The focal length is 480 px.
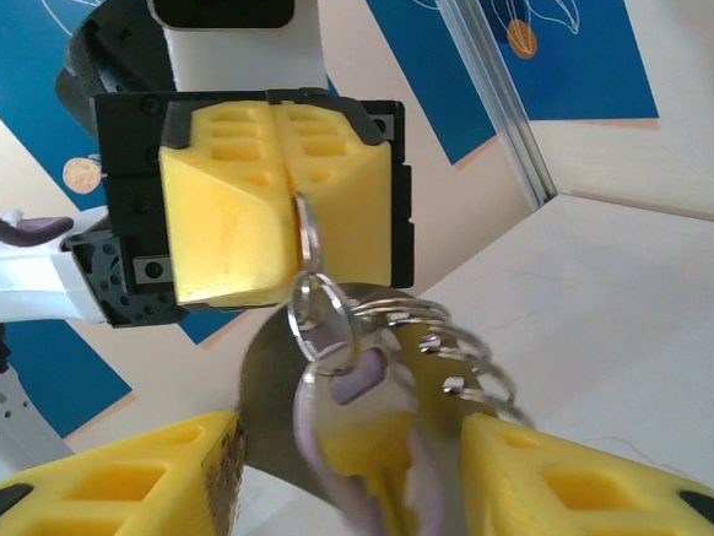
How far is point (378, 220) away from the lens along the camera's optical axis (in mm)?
103

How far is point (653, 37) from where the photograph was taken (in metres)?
0.521

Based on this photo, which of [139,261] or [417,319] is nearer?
[417,319]

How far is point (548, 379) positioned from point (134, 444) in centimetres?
51.3

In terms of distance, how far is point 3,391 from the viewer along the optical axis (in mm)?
393

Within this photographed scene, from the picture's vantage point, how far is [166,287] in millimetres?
166

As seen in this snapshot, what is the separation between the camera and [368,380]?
0.084 meters

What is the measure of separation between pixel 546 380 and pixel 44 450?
0.494m

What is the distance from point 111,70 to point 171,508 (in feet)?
0.672

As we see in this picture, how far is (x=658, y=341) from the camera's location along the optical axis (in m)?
0.485

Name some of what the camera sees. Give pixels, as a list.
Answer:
- keyring [307,290]

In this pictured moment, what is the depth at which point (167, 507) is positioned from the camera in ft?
0.197

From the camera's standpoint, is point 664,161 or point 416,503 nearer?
point 416,503

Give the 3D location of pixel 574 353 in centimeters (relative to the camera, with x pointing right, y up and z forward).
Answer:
(23.7, -9.3, 52.9)

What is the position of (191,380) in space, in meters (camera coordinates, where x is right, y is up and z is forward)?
(-0.272, -0.186, 0.787)

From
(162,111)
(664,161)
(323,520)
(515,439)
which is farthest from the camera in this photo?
(664,161)

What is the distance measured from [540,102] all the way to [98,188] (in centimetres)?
67.4

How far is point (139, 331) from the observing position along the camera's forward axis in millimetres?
740
